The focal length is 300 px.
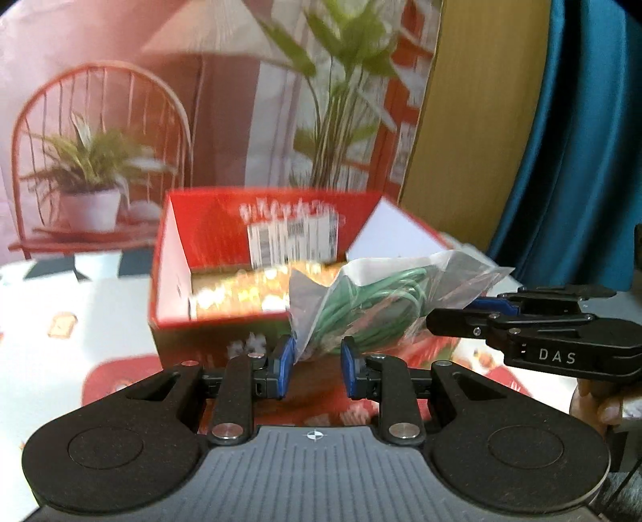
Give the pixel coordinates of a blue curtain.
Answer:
(582,140)

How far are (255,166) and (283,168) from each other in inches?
2.30

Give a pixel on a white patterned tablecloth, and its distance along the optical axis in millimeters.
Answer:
[80,313], 296 millimeters

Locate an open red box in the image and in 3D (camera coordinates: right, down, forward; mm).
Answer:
(225, 321), at (-54, 30, 174)

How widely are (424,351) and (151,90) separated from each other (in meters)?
0.578

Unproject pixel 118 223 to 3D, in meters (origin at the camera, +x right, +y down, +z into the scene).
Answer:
(-0.401, -0.096, 0.513)

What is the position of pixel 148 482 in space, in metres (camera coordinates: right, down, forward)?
(-0.031, 0.039, 0.039)

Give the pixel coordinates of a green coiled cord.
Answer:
(373, 309)

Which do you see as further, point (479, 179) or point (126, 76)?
point (479, 179)

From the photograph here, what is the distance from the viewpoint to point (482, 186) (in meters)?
0.667

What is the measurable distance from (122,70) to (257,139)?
1.002 feet

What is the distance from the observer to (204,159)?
524 millimetres

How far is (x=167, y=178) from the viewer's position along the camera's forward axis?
51.2 centimetres

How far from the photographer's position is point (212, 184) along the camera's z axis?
0.563 metres

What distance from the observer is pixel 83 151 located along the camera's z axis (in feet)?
1.316

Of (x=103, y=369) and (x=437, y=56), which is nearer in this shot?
(x=103, y=369)

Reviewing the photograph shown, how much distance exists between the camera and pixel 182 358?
0.581 feet

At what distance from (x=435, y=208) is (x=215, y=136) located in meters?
0.561

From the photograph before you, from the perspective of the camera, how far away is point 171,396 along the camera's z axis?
71 millimetres

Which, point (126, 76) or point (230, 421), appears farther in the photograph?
point (126, 76)

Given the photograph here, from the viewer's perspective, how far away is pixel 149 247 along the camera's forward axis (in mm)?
569
